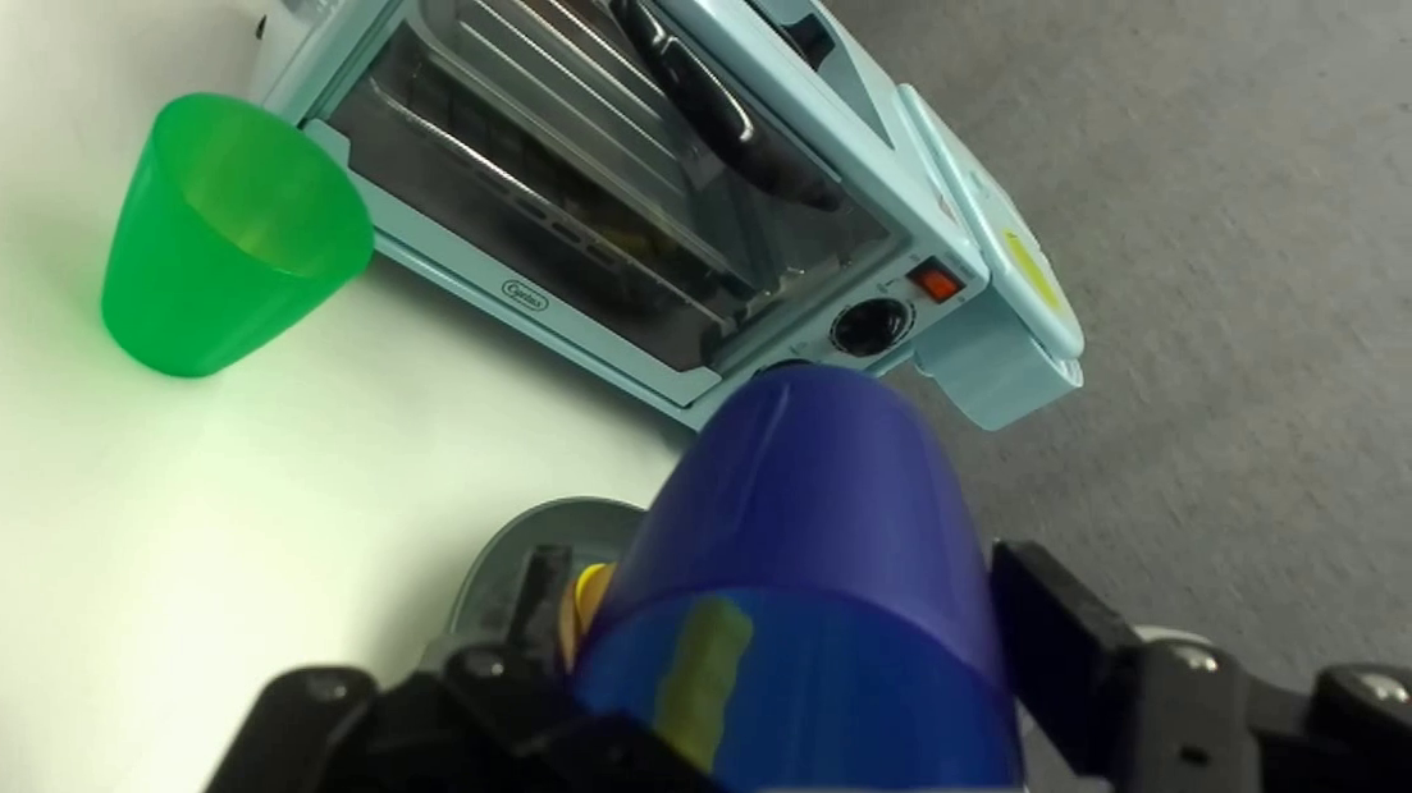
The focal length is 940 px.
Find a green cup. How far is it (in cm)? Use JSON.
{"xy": [214, 256], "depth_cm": 29.9}
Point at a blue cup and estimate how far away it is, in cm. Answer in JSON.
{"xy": [810, 486], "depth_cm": 14.9}
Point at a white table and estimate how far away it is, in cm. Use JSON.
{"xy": [196, 537], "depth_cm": 31.7}
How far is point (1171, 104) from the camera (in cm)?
96.8
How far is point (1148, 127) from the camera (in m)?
0.98
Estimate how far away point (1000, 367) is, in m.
0.56
